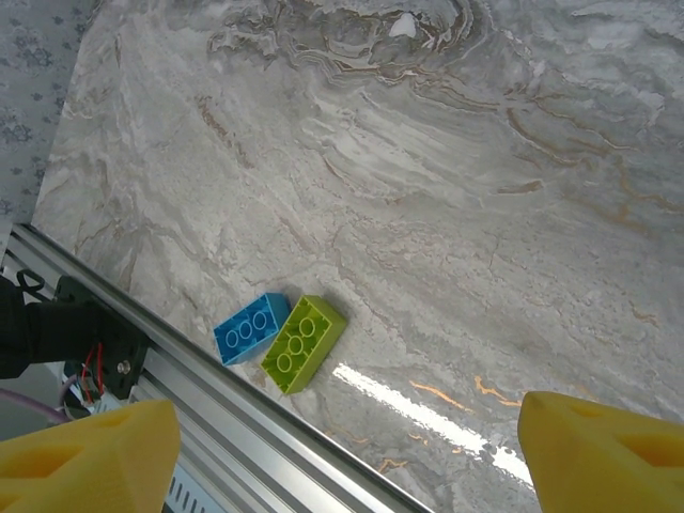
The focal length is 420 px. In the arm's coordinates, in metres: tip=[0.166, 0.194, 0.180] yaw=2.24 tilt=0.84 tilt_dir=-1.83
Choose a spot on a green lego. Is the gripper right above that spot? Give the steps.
Green lego: pixel (304, 341)
Spot straight below the gripper: (514, 367)
Offset right in the image ≈ -0.130 m
Offset up in the image ≈ 0.016 m
Image right, in the arm's axes = (cos(yaw), sin(yaw)) = (cos(2.24), sin(2.24)) = (-0.620, 0.784)
Image up, in the arm's axes = (-sin(yaw), cos(yaw)) = (-0.784, -0.620)
Move = offset right × image right + offset up × image up = -0.130 × (-0.620, 0.784) + 0.016 × (-0.784, -0.620) = (0.068, -0.112) m
New position = tip + move = (0.166, 0.194) + (0.068, -0.112) = (0.234, 0.082) m
Length of the move = √(0.068² + (-0.112)²) = 0.131 m
Lined up (within 0.02 m)? 0.131 ≥ 0.02, so no
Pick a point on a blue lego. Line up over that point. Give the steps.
Blue lego: pixel (251, 326)
Spot straight below the gripper: (514, 367)
Offset right in the image ≈ -0.179 m
Offset up in the image ≈ 0.028 m
Image right, in the arm's axes = (cos(yaw), sin(yaw)) = (cos(2.24), sin(2.24)) = (-0.620, 0.784)
Image up, in the arm's axes = (-sin(yaw), cos(yaw)) = (-0.784, -0.620)
Move = offset right × image right + offset up × image up = -0.179 × (-0.620, 0.784) + 0.028 × (-0.784, -0.620) = (0.089, -0.158) m
New position = tip + move = (0.166, 0.194) + (0.089, -0.158) = (0.255, 0.036) m
Length of the move = √(0.089² + (-0.158)²) = 0.181 m
Lined up before moving (within 0.02 m)? 0.181 ≥ 0.02, so no
